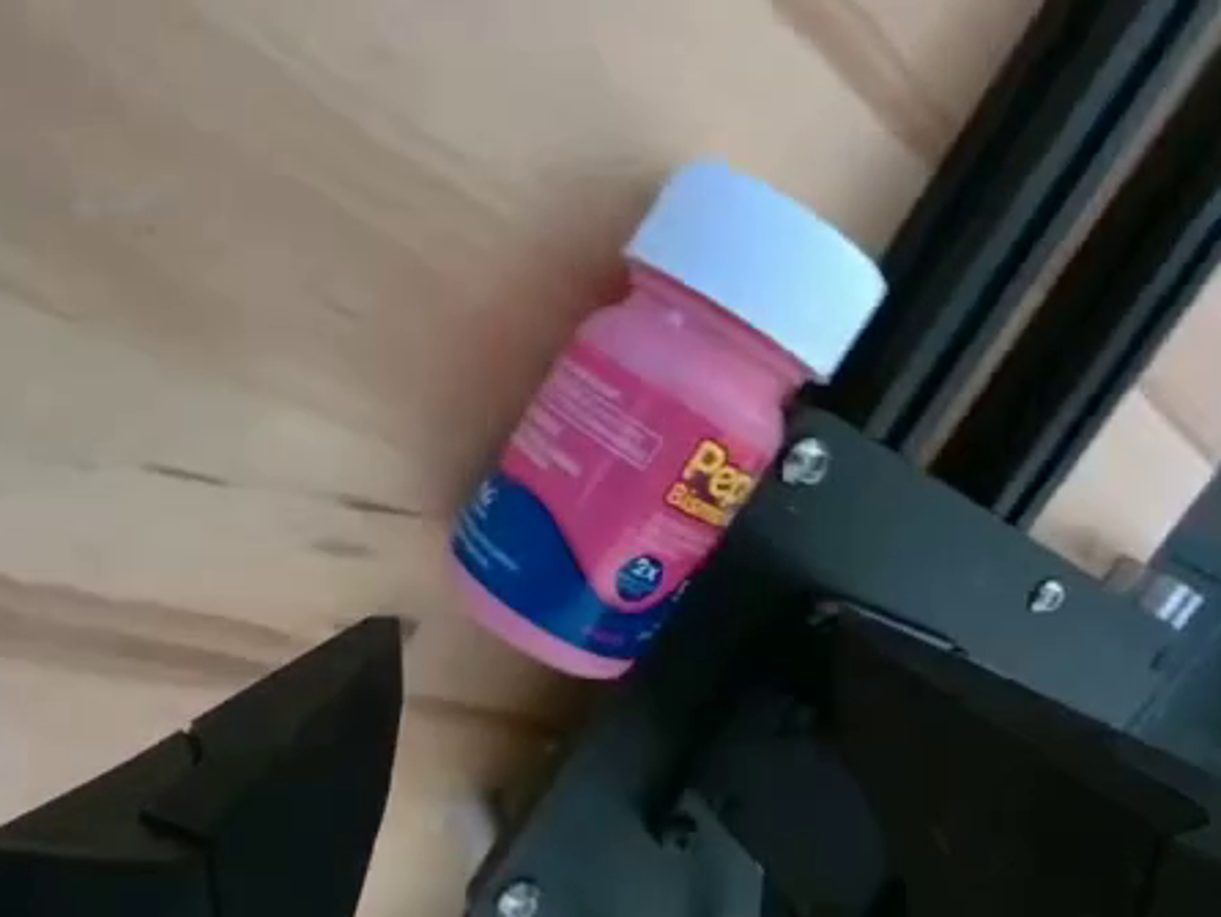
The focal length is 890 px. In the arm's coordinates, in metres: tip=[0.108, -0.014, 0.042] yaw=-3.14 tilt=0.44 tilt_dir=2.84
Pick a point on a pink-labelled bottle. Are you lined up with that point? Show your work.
Pink-labelled bottle: pixel (641, 450)
Spot straight below the gripper: (519, 519)
Error right in the image ≈ 0.017 m
Error up in the image ≈ 0.012 m
Image right, in the arm's axes = (cos(yaw), sin(yaw)) = (cos(-3.14), sin(-3.14)) = (-1.000, -0.002)
Image up, in the arm's axes = (-sin(yaw), cos(yaw)) = (0.002, -1.000)
Move = error right × image right + error up × image up = 0.017 × (-1.000, -0.002) + 0.012 × (0.002, -1.000) = (-0.017, -0.012) m
Goal = tip + move = (0.108, -0.014) + (-0.017, -0.012) = (0.091, -0.026) m
Distance to move = √((-0.017)² + (-0.012)²) = 0.021 m
Lined up (within 0.02 m)? 0.021 ≥ 0.02, so no
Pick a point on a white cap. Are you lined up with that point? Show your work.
White cap: pixel (732, 236)
Spot straight below the gripper: (519, 519)
Error right in the image ≈ 0.033 m
Error up in the image ≈ 0.041 m
Image right, in the arm's axes = (cos(yaw), sin(yaw)) = (cos(-3.14), sin(-3.14)) = (-1.000, -0.002)
Image up, in the arm's axes = (-sin(yaw), cos(yaw)) = (0.002, -1.000)
Move = error right × image right + error up × image up = 0.033 × (-1.000, -0.002) + 0.041 × (0.002, -1.000) = (-0.033, -0.041) m
Goal = tip + move = (0.108, -0.014) + (-0.033, -0.041) = (0.075, -0.055) m
Distance to move = √((-0.033)² + (-0.041)²) = 0.053 m
Lined up (within 0.02 m)? 0.053 ≥ 0.02, so no
